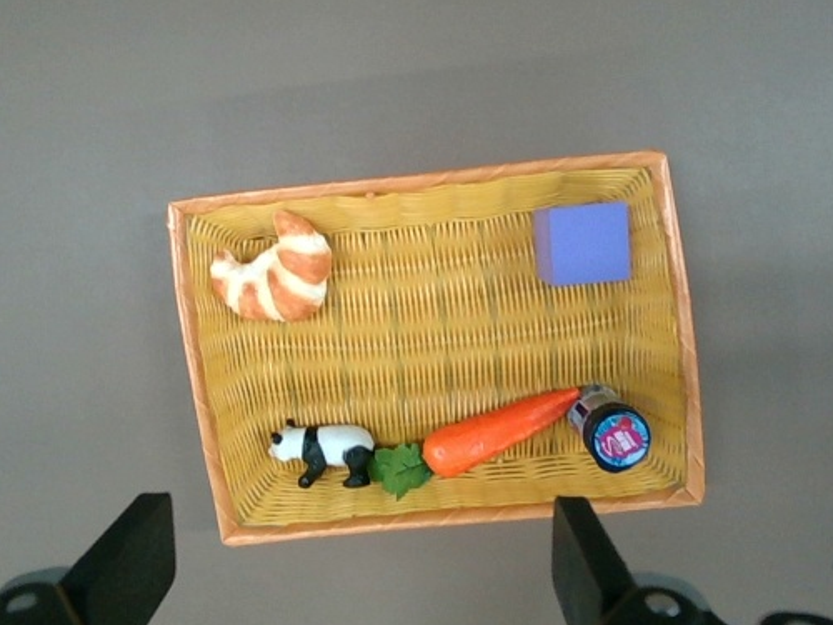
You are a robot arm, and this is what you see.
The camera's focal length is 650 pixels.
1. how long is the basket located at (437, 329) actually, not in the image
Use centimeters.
40
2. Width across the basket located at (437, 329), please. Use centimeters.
28
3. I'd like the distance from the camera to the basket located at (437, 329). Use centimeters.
57
